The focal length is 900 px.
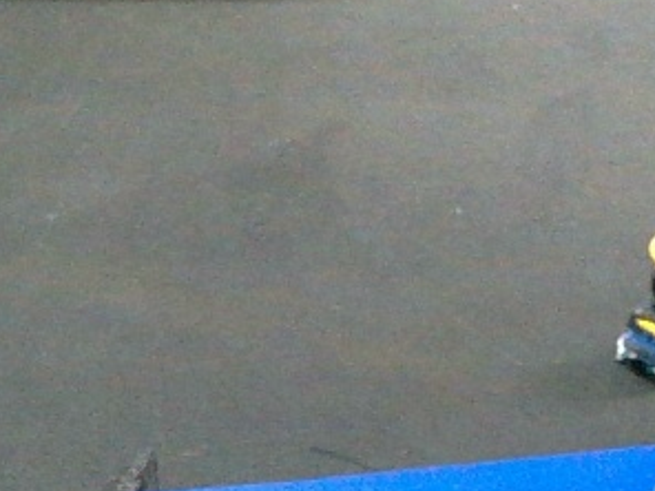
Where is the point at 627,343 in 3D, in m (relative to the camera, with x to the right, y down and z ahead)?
(0.163, 0.054, 0.491)

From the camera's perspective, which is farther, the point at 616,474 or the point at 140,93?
the point at 140,93

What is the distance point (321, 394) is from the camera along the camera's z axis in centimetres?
47.7

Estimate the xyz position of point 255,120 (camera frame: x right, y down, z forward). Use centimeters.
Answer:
(-6.0, -10.3, 75.4)

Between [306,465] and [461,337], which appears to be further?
[461,337]

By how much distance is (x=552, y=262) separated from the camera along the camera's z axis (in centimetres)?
58.7

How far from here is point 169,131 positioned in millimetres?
736

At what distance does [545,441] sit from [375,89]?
437 millimetres

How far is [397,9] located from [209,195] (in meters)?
0.429

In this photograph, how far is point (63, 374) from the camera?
0.487 metres

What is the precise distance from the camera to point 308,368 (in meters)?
0.494

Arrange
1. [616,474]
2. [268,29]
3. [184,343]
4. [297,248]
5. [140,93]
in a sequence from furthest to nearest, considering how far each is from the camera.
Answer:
[268,29] > [140,93] > [297,248] > [184,343] > [616,474]

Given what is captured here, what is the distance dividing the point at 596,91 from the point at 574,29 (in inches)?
5.88

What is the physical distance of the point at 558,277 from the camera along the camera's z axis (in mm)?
572

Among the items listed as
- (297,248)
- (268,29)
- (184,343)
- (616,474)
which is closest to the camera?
(616,474)

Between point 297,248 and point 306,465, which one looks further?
point 297,248

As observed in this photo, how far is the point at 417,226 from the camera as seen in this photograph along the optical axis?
2.032 feet

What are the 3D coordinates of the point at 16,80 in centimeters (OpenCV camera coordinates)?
(-28.4, -15.0, 81.7)

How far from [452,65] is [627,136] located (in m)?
0.191

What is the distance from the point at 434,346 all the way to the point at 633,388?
109 mm

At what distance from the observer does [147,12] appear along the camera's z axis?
0.964 m

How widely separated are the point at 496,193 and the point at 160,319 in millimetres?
271

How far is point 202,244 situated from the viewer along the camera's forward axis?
0.599 metres
